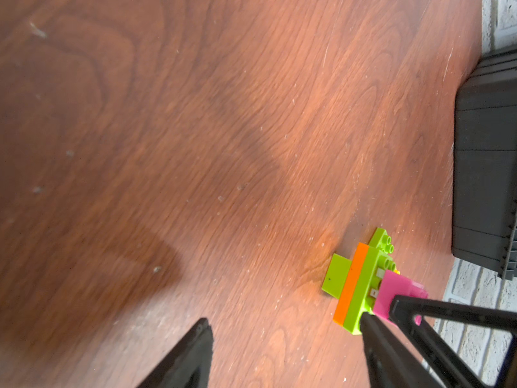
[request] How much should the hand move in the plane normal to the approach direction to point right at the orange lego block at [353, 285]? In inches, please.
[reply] 2.1 inches to the right, 2.0 inches down
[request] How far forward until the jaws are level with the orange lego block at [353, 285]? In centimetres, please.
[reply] about 6.6 centimetres
